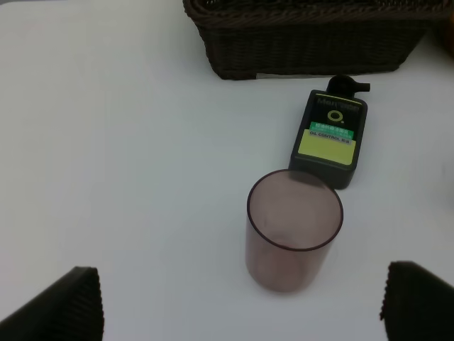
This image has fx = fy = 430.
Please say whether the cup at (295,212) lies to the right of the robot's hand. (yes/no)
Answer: yes
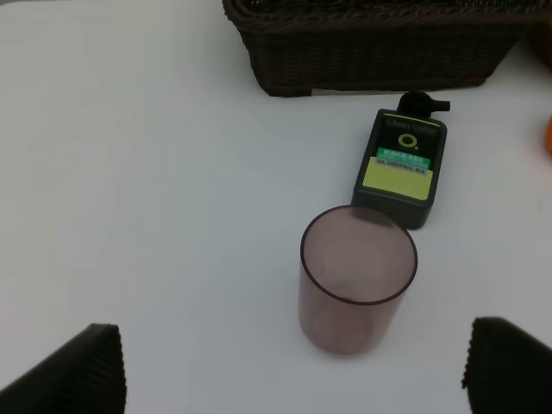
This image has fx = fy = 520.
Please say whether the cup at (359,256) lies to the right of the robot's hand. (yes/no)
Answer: yes
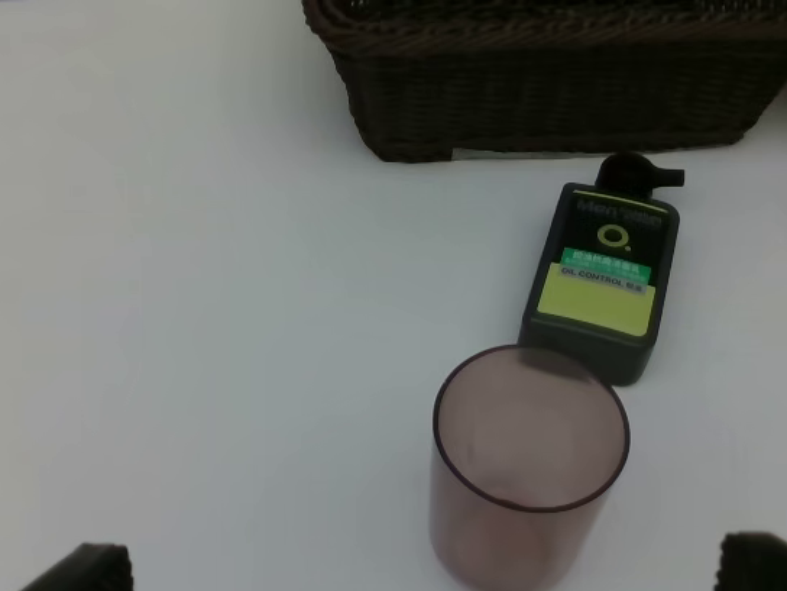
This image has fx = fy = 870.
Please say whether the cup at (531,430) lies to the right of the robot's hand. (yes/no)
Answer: yes
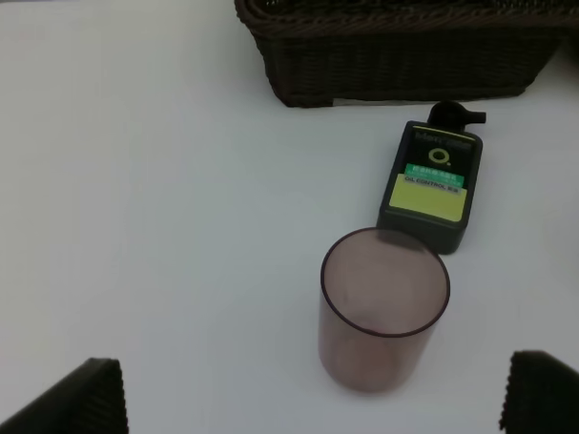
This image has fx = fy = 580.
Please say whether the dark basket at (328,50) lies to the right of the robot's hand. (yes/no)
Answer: yes
